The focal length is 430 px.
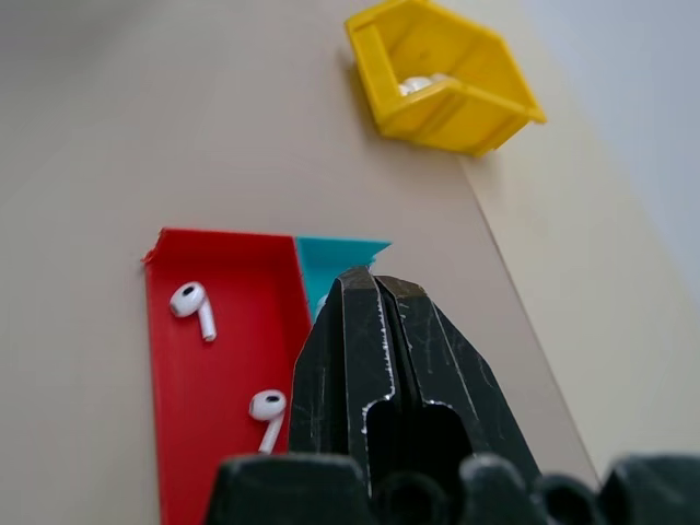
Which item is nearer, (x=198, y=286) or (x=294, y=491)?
(x=294, y=491)

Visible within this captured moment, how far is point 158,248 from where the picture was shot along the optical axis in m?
0.21

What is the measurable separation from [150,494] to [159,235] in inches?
4.57

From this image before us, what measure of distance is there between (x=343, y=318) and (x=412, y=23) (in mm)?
402

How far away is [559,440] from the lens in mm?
316

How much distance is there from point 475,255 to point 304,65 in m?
0.23

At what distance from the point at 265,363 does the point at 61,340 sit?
9.4 centimetres

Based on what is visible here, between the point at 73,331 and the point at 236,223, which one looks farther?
the point at 236,223

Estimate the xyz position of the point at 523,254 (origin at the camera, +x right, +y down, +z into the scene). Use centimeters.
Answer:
(17.2, -0.7, 41.4)

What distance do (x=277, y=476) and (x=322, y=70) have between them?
39.6 centimetres

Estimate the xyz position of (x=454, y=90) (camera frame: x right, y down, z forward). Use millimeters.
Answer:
(87, -137, 343)

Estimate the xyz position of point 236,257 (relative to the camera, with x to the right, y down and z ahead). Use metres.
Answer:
(-0.060, -0.002, 0.239)

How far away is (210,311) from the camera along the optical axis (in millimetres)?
222

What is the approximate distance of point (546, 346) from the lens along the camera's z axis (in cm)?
36.3

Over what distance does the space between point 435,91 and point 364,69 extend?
2.61 inches

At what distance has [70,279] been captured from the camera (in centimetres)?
20.2

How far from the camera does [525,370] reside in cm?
33.5

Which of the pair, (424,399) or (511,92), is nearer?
(424,399)

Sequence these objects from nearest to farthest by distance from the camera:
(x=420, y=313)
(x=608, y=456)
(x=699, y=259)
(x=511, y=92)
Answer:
(x=420, y=313)
(x=608, y=456)
(x=511, y=92)
(x=699, y=259)

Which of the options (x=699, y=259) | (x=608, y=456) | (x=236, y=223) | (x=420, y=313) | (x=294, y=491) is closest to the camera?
(x=294, y=491)

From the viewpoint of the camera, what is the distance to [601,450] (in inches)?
13.09

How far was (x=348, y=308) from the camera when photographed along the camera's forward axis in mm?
70

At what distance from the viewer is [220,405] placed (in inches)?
8.18
